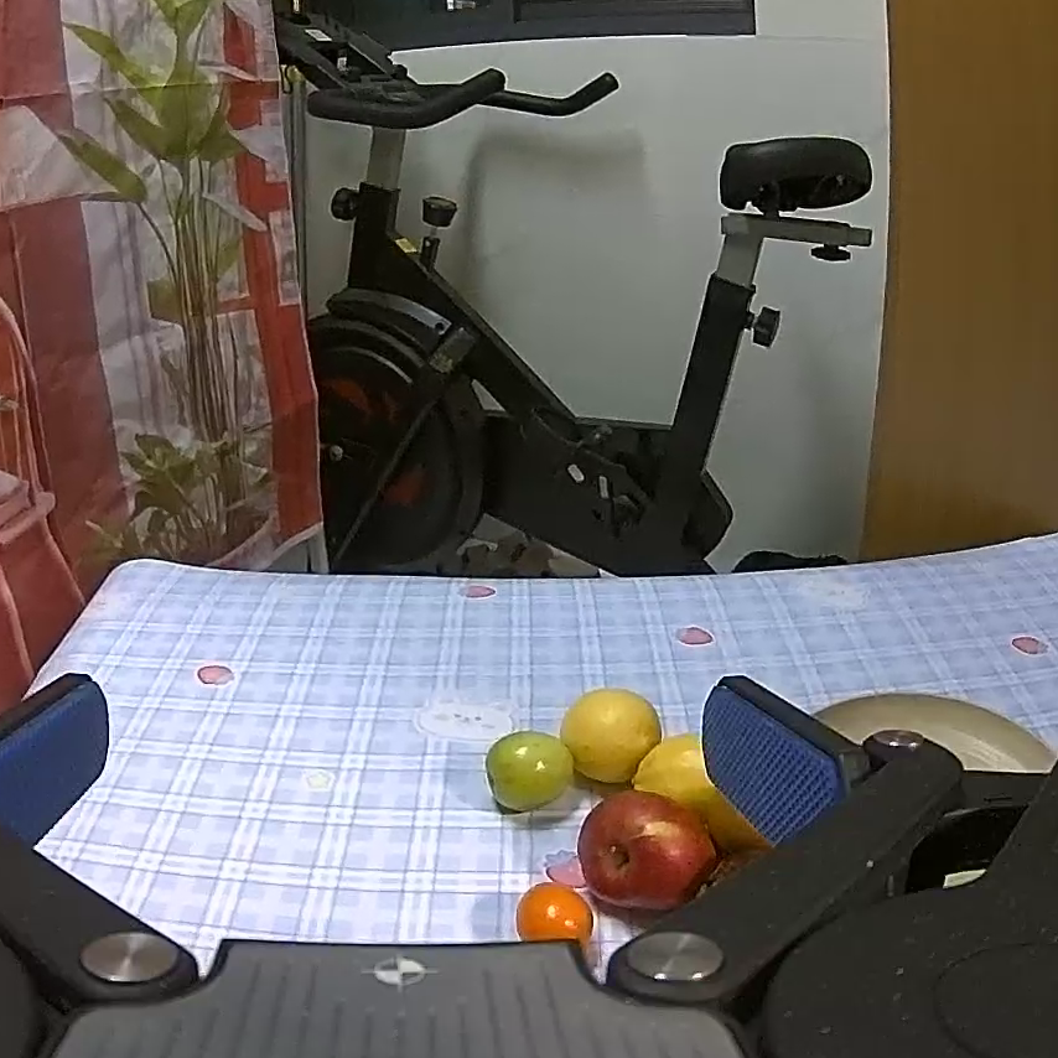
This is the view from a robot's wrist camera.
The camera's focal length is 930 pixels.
How wide must the gripper open to fit around the green apple at x=530, y=766?
1.9 in.

Guess how far the green apple at x=530, y=766 is from the lens.
19.3 in.

Estimate depth: the red apple at x=648, y=850.
15.8 in.

Any idea how far the green apple at x=530, y=766 is from the exercise bike at x=420, y=459?
42.6 in.

